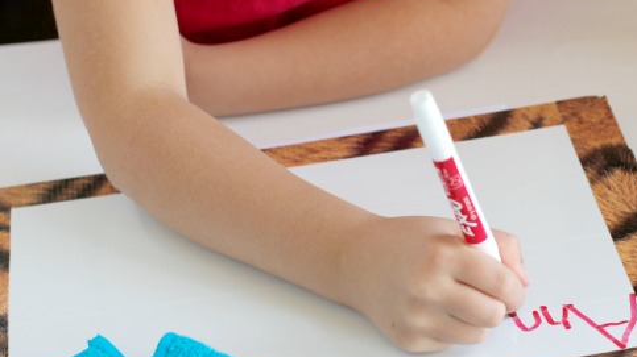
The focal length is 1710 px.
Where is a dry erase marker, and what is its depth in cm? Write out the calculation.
Pixel: (451, 173)
Edge pixels: (417, 91), (497, 260)
Apparent size = sqrt((497 - 417)^2 + (260 - 91)^2) = 187 px
Actual size: about 8.6 cm
Distance from the camera = focal length * actual size / apparent size = 1710 * 8.6 / 187 = 78.6 cm
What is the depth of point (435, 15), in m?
1.041
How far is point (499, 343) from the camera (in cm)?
83.0
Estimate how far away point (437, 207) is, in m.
0.904
